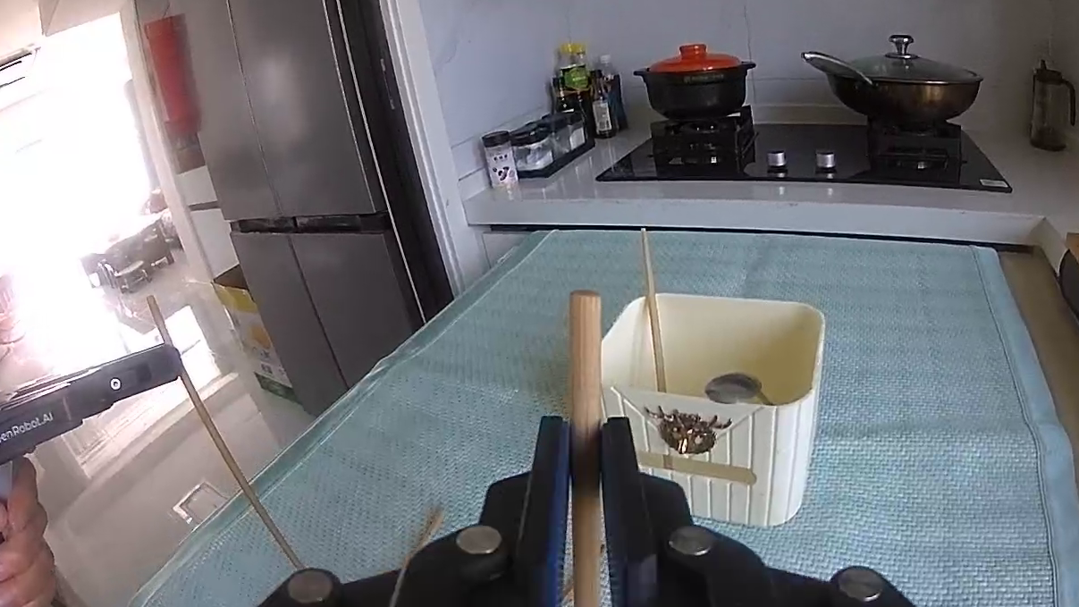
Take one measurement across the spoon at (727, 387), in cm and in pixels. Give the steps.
Actual size ≈ 3.7 cm
Endpoints: (705, 387), (762, 389)
Size in pixels = √((762 - 705)² + (389 - 387)²) = 57 px
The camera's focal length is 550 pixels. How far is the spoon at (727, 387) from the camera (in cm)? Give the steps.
Distance = focal length · actual size / size in pixels = 550 · 3.7 / 57 = 35.7 cm
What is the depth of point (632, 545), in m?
0.080
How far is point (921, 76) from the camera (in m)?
0.756
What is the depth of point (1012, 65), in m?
0.908
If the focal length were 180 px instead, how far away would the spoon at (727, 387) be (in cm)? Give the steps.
Distance = focal length · actual size / size in pixels = 180 · 3.7 / 57 = 11.7 cm
